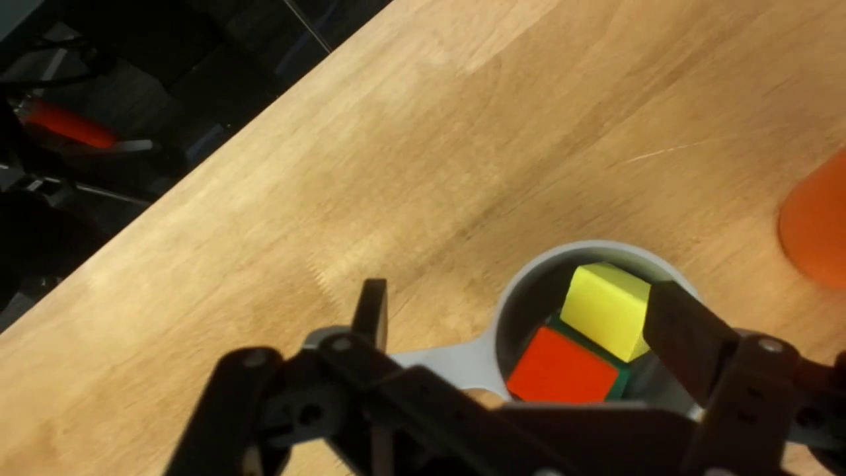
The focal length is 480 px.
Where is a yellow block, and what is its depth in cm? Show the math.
Location: (603, 311)
Opposite edges: (596, 343), (629, 274)
Apparent span = sqrt((629 - 596)^2 + (343 - 274)^2) = 76 px
Physical span ≈ 3.3 cm
Depth = focal length * physical span / apparent span = 480 * 3.3 / 76 = 20.8 cm
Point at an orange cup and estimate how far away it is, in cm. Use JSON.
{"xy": [811, 220], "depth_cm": 20.1}
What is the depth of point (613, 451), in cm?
8.4
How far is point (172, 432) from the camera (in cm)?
29.7
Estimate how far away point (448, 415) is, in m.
0.084
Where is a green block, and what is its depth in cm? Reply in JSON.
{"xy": [556, 324], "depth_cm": 22.3}
